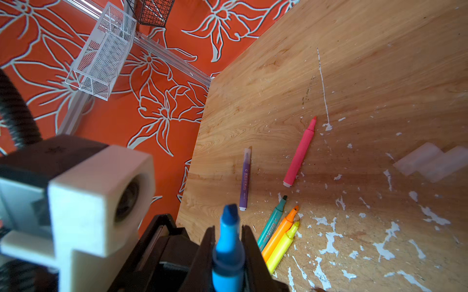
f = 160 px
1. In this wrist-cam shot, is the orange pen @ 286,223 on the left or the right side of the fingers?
right
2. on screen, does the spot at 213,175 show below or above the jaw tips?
above
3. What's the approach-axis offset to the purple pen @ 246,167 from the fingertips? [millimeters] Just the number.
256
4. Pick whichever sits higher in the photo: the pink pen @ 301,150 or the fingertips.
the pink pen @ 301,150
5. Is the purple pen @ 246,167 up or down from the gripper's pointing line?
down
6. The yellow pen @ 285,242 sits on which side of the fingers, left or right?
right
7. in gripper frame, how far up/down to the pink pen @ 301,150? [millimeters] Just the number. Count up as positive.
-51
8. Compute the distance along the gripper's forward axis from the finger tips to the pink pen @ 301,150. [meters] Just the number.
0.180
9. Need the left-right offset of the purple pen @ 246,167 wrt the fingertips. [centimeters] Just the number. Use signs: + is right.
4.5
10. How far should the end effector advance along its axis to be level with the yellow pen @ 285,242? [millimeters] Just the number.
96
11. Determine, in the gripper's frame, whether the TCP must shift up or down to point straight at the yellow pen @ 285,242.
down
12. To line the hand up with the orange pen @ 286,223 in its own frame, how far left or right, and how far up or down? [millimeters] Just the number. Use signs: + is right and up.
[94, -138]
